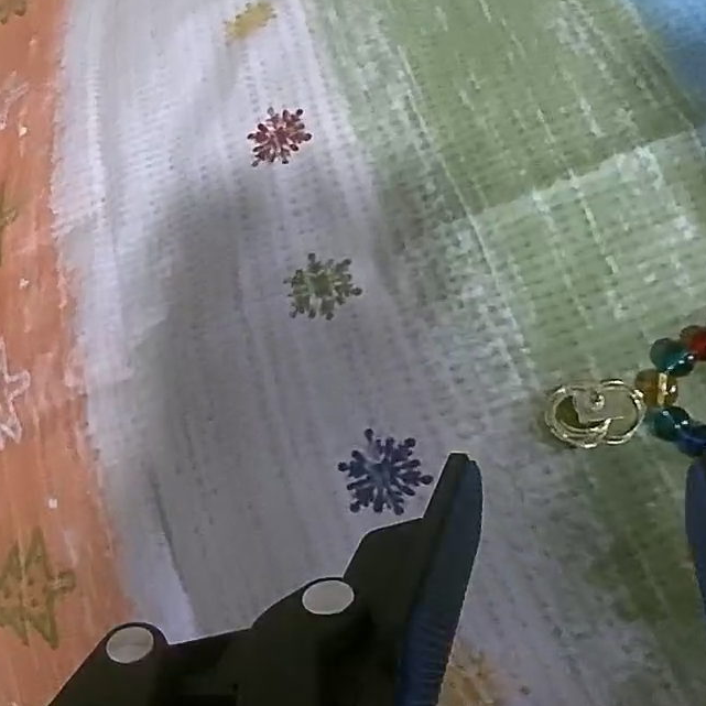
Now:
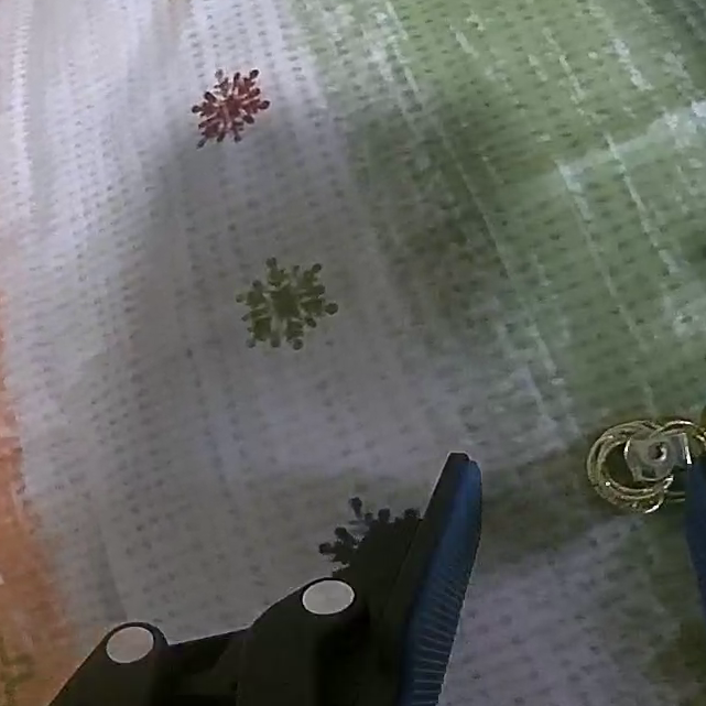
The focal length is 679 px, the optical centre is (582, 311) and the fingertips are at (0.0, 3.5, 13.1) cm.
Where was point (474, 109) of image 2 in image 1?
[470, 148]
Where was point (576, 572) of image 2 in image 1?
[532, 491]
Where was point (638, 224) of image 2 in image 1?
[590, 236]
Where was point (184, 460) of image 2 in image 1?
[233, 399]
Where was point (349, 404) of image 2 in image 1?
[366, 360]
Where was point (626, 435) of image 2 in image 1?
[575, 390]
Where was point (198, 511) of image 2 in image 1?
[242, 439]
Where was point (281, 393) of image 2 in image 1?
[314, 350]
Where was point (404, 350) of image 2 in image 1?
[410, 323]
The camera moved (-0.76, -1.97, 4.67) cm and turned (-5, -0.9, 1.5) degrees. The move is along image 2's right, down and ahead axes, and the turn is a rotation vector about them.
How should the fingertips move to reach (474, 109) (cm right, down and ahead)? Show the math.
In image 1: (470, 148)
Lens distortion: too large to triangulate
Depth by eye ≈ 15.3 cm
Right of the camera ≈ -2.6 cm
Down from the camera ≈ -4.7 cm
Offset = (right, down, depth) - fingertips = (-2.6, -4.7, 15.3) - (0.0, 3.5, 13.1) = (-2.6, -8.2, 2.2) cm
Between the fingers? no
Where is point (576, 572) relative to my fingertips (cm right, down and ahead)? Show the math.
In image 1: (532, 491)
Lens distortion: small
With the camera's turn undone = (532, 491) rotated by (5, 0.9, -1.5) degrees = (547, 430)
Parallax in y = 430 - 572 = -142 px
Pixels from centre = 430 - 311 = 119 px
Depth = (focal length · move down - pixels from centre · move ahead) / parallax = (679 · (-1.97) - 119 · 4.67) / (-142) = (-1337.63 - 555.73) / (-142) = -1893.36 / (-142) = 13.3 cm
Right of the camera ≈ -0.1 cm
Down from the camera ≈ 5.4 cm
Offset = (right, down, depth) - fingertips = (-0.1, 5.4, 13.3) - (0.0, 3.5, 13.1) = (-0.1, 1.9, 0.2) cm
Between the fingers? no
